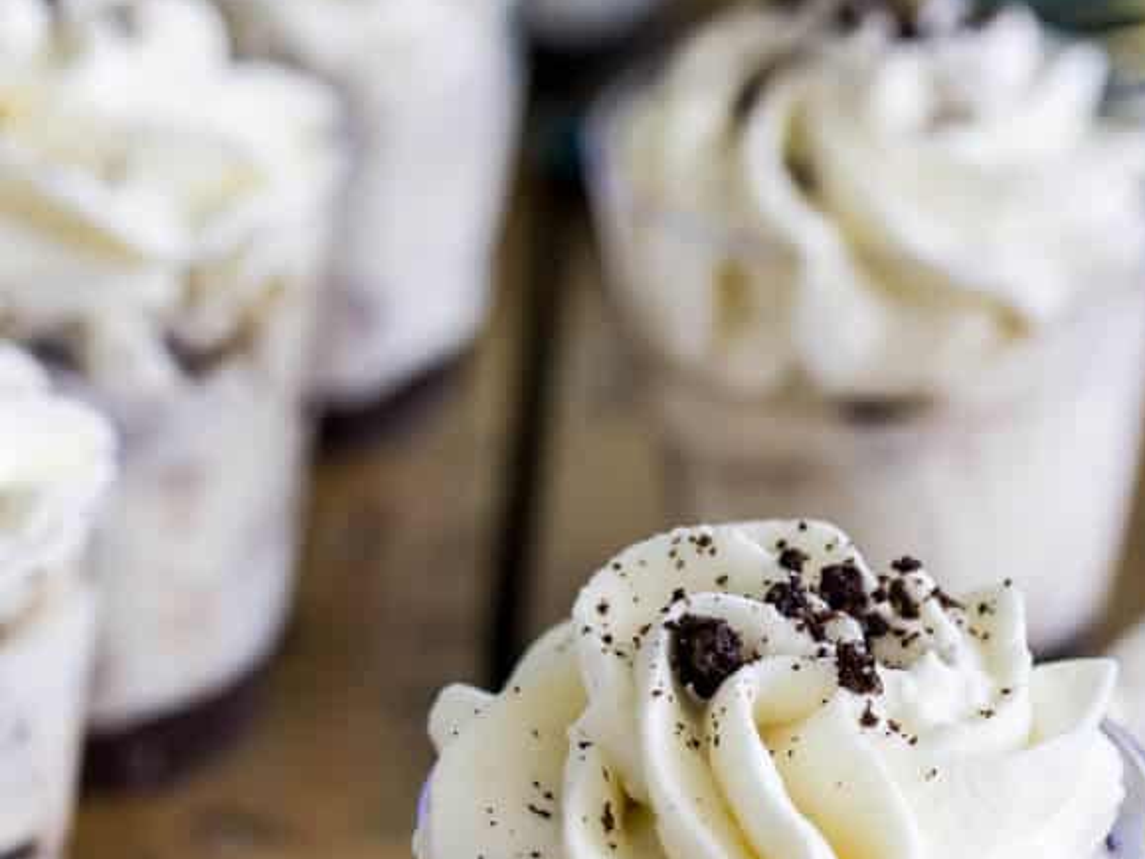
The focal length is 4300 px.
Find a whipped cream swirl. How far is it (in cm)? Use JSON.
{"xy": [780, 778], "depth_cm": 28.2}
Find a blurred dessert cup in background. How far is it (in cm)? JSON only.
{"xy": [904, 276], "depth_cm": 38.6}
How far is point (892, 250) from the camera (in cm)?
38.4
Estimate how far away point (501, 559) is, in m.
0.445
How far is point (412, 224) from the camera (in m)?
0.466
